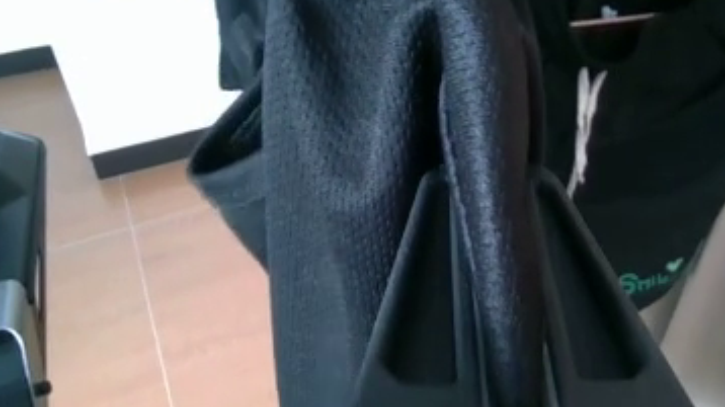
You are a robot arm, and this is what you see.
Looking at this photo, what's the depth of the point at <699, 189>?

26.3 in.

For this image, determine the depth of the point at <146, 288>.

62.2 in.

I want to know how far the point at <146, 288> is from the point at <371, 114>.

60.8 in.

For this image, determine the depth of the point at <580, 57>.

21.8 in.

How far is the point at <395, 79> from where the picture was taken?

5.0 in.

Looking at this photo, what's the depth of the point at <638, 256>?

28.4 in.

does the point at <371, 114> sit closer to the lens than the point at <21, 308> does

Yep.

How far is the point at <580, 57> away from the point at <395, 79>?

18.8 in.

